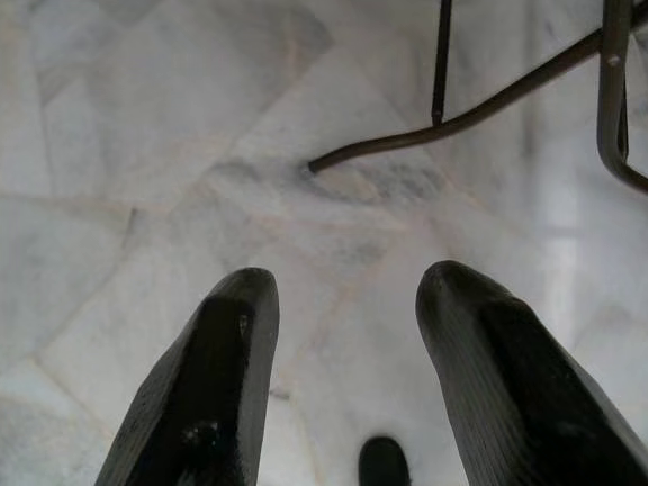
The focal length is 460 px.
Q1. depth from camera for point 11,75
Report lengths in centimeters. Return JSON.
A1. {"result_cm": 87.3}

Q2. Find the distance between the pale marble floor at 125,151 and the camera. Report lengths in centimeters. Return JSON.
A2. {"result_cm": 82.7}

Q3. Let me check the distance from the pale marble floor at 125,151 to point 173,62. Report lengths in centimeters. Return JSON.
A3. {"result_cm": 19.6}

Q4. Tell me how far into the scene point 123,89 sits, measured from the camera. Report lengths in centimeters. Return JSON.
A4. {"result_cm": 85.8}

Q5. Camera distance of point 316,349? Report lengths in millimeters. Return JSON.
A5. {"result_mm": 701}

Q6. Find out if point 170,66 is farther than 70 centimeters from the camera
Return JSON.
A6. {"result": true}

